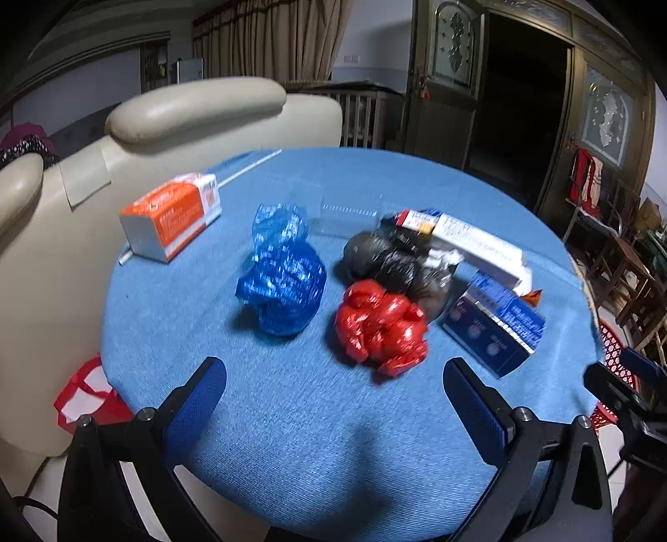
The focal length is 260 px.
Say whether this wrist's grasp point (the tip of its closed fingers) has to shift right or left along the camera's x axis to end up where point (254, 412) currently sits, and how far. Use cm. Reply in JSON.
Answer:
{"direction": "left", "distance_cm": 5.4}

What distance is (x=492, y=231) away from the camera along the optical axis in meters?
0.373

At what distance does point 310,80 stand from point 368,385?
3.325m

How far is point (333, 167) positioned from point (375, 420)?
0.535m

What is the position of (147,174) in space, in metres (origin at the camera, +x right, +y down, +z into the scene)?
(-0.433, -0.261, 0.444)

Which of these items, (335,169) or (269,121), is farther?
(269,121)

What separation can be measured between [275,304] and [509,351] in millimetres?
194

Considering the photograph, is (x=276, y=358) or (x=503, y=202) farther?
(x=503, y=202)

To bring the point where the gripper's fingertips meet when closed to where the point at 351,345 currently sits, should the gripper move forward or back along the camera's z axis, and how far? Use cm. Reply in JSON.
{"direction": "forward", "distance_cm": 5.1}

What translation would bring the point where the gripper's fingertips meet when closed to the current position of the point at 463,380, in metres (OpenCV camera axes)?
(0.050, 0.002, -0.046)

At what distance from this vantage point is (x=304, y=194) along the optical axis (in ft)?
1.384

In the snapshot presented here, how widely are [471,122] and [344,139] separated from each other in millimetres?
1225

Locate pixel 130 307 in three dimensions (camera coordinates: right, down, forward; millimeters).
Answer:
(-222, 25, 216)

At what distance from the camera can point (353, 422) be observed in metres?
0.156

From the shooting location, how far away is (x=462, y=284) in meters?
0.264

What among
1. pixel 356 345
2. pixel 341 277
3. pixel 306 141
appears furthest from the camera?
pixel 306 141

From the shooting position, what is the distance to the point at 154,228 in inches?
9.45

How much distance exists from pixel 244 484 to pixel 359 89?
7.634 feet

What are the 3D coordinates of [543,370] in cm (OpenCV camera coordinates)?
(20.7, 8.3, 17.7)

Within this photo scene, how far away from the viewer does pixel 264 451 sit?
13.8 cm

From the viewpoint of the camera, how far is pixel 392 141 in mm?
1911

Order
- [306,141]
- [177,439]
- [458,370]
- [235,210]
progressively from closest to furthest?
[177,439] → [458,370] → [235,210] → [306,141]

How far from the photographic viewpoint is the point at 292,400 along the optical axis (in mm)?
167

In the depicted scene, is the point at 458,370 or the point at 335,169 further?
the point at 335,169

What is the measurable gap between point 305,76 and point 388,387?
3381 millimetres

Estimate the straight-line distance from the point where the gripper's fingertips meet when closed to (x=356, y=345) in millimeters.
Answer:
54

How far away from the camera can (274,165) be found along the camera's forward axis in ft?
1.824
